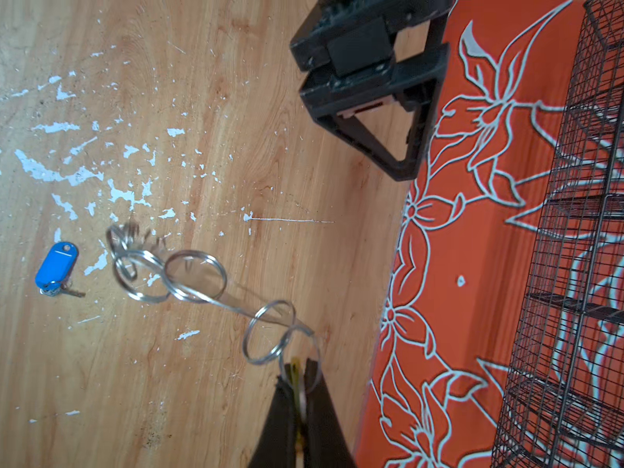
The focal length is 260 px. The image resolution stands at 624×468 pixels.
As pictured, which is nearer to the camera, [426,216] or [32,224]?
[32,224]

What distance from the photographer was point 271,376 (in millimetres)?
458

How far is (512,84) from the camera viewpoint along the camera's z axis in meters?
0.503

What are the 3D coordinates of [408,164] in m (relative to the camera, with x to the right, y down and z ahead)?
(0.062, -0.042, 0.172)

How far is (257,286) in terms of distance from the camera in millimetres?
417

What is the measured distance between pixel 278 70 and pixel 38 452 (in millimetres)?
538

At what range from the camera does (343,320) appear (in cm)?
54.3

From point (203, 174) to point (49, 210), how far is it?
163 mm

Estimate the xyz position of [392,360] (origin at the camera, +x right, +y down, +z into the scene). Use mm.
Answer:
(180, 270, 615)

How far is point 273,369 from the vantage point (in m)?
0.459

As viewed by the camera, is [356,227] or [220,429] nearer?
[220,429]

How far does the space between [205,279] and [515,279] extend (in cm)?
50.3

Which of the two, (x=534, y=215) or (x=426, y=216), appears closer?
(x=534, y=215)

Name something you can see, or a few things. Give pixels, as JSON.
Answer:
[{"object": "keyring", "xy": [169, 284]}]

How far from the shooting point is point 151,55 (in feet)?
0.964

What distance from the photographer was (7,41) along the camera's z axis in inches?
8.94

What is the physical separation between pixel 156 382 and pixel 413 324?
49.3 centimetres

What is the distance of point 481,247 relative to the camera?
507 millimetres
